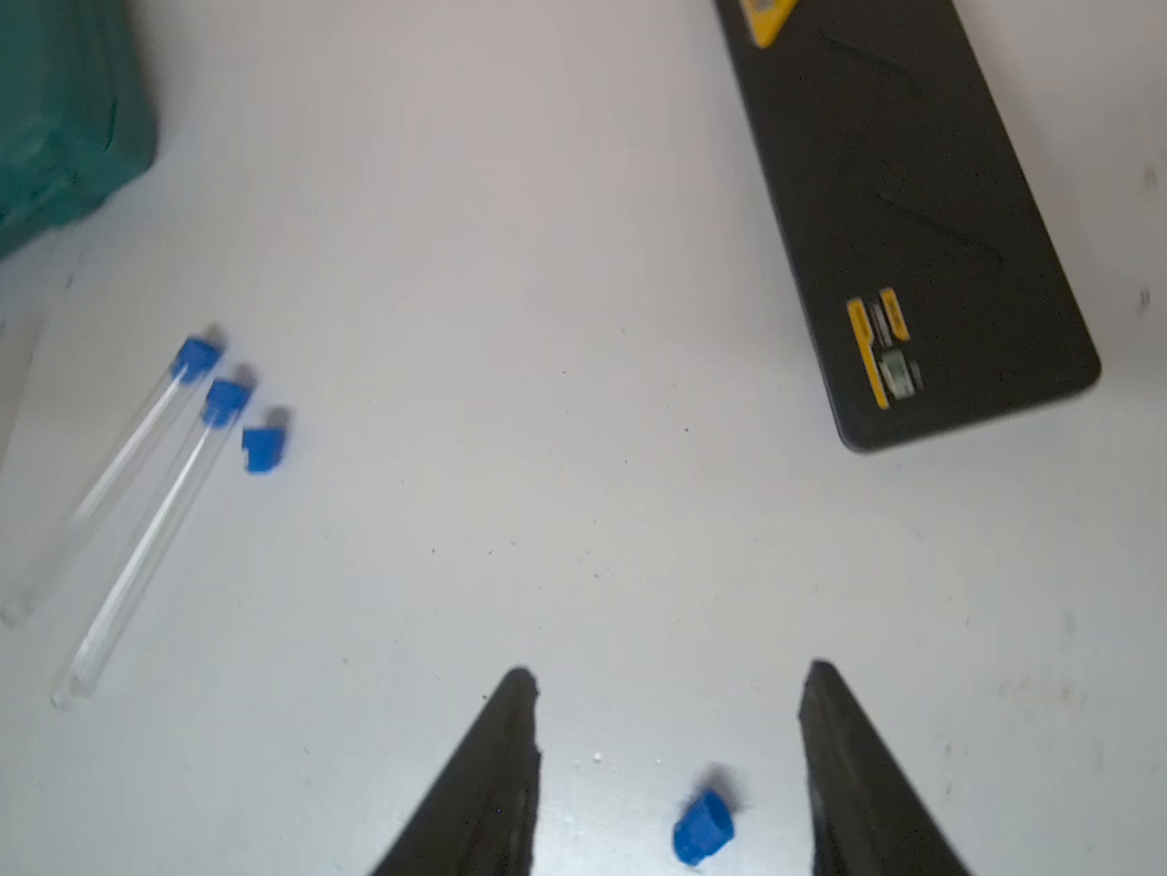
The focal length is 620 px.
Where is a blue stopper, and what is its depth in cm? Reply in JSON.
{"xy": [706, 827], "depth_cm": 22.3}
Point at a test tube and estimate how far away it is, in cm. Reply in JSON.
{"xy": [52, 561], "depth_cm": 32.2}
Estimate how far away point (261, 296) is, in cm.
33.3
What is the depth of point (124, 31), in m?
0.379
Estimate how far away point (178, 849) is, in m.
0.275
